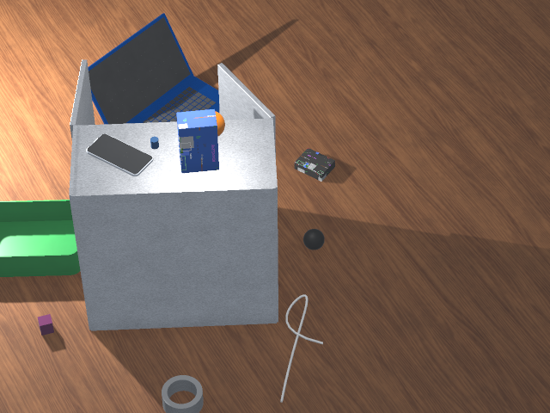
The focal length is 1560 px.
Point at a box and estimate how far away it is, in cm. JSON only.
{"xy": [198, 140], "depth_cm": 376.0}
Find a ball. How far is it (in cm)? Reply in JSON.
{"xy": [314, 239], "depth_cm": 432.0}
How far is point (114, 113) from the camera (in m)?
4.656
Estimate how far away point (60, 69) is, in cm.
488.1
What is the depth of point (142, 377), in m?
4.067
